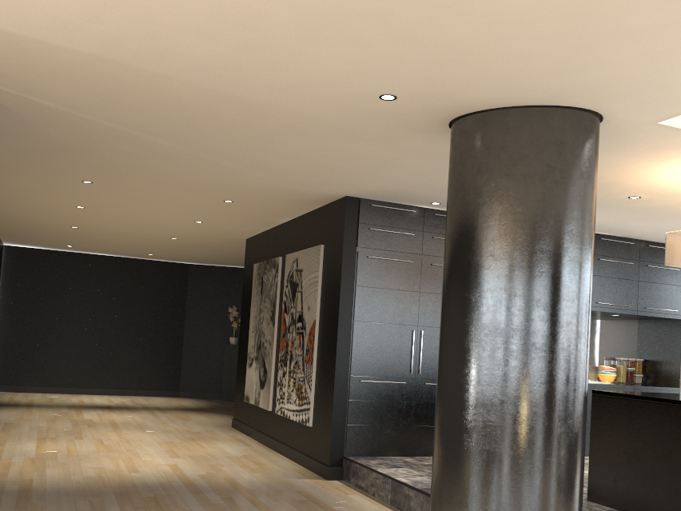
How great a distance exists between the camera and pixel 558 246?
4.03 metres

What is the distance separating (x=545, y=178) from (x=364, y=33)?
1413 millimetres

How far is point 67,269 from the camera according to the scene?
13.5m

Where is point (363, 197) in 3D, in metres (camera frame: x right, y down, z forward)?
(0.22, -0.56, 6.97)

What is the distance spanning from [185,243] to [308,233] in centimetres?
410

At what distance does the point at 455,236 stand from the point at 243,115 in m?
1.59

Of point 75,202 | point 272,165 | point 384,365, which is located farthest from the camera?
point 75,202

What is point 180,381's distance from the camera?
46.5 feet

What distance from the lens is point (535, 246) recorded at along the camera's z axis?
159 inches

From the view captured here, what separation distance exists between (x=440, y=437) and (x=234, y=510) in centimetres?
189

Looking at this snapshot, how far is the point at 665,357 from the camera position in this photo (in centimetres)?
860

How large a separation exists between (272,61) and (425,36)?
852 millimetres

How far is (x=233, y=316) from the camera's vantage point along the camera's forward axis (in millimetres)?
14260

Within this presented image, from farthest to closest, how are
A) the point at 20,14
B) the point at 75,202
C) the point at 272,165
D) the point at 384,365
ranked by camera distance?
the point at 75,202, the point at 384,365, the point at 272,165, the point at 20,14

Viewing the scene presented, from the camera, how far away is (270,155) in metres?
5.61

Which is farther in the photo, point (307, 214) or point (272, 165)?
point (307, 214)

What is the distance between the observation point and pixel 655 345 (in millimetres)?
8761

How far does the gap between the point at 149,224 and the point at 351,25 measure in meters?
6.82

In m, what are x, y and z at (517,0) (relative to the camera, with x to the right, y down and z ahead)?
(0.72, -1.03, 2.96)

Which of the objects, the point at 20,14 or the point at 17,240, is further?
the point at 17,240

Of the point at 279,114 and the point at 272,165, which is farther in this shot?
the point at 272,165

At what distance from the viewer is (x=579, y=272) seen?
13.3ft

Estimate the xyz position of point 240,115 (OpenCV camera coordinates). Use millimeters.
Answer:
(-653, -906, 4661)
